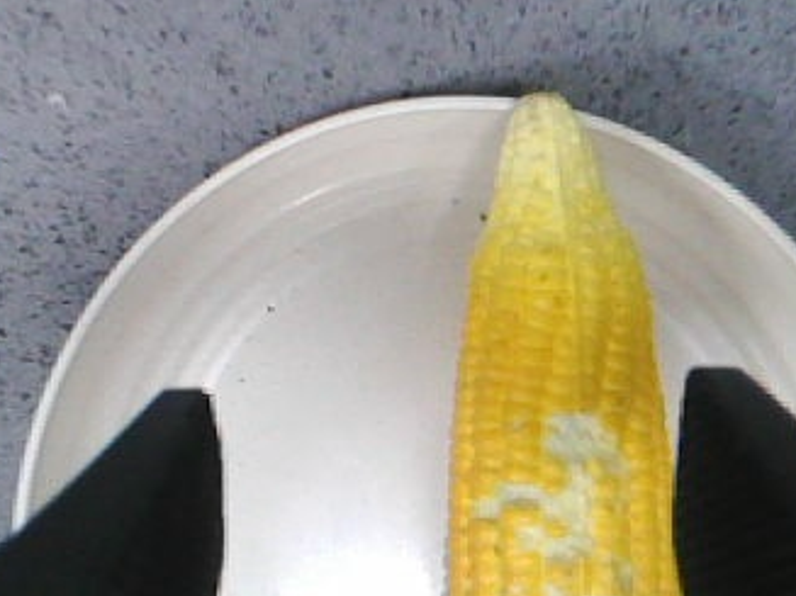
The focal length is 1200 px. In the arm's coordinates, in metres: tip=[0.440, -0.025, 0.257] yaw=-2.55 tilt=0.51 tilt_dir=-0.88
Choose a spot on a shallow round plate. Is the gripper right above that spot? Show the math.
Shallow round plate: pixel (293, 290)
Going straight down, the gripper lands at: (465, 384)
Gap right in the picture ≈ -0.042 m
Gap up in the picture ≈ 0.020 m
Picture right, in the arm's axes = (cos(yaw), sin(yaw)) = (cos(-2.55), sin(-2.55)) = (-0.830, -0.558)
Picture up, in the arm's axes = (-sin(yaw), cos(yaw)) = (0.558, -0.830)
Move = gap right · picture right + gap up · picture up = -0.042 · (-0.830, -0.558) + 0.020 · (0.558, -0.830) = (0.046, 0.007) m
Target = tip + move = (0.440, -0.025) + (0.046, 0.007) = (0.486, -0.018) m
Length of the move = √(0.046² + 0.007²) = 0.047 m
Lined up (within 0.02 m)? 0.047 ≥ 0.02, so no
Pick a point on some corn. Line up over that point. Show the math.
Corn: pixel (563, 585)
Going straight down, the gripper lands at: (465, 384)
Gap right in the picture ≈ 0.020 m
Gap up in the picture ≈ -0.037 m
Picture right, in the arm's axes = (cos(yaw), sin(yaw)) = (cos(-2.55), sin(-2.55)) = (-0.830, -0.558)
Picture up, in the arm's axes = (-sin(yaw), cos(yaw)) = (0.558, -0.830)
Move = gap right · picture right + gap up · picture up = 0.020 · (-0.830, -0.558) + (-0.037) · (0.558, -0.830) = (-0.037, 0.020) m
Target = tip + move = (0.440, -0.025) + (-0.037, 0.020) = (0.403, -0.005) m
Length of the move = √((-0.037)² + 0.020²) = 0.042 m
Lined up before moving (within 0.02 m)? 0.042 ≥ 0.02, so no
